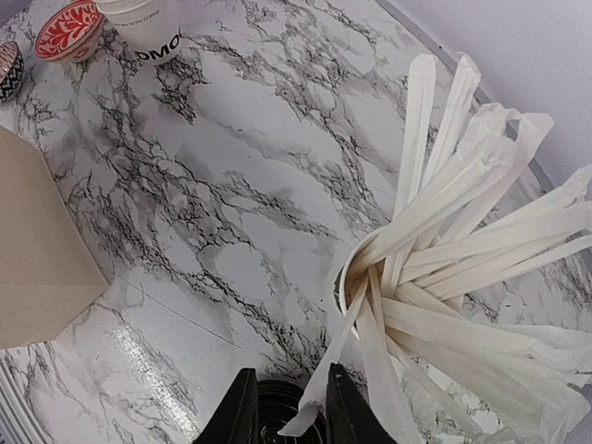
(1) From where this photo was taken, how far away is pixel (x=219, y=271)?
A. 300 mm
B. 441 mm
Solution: A
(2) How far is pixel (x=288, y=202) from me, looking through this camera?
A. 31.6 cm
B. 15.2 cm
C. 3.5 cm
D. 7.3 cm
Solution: A
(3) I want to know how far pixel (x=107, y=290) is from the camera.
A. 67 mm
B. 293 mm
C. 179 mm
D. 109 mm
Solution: B
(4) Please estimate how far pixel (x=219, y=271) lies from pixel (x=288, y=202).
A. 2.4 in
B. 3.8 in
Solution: B
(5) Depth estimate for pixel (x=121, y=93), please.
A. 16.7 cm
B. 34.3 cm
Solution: B
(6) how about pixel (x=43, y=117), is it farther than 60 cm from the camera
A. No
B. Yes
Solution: A
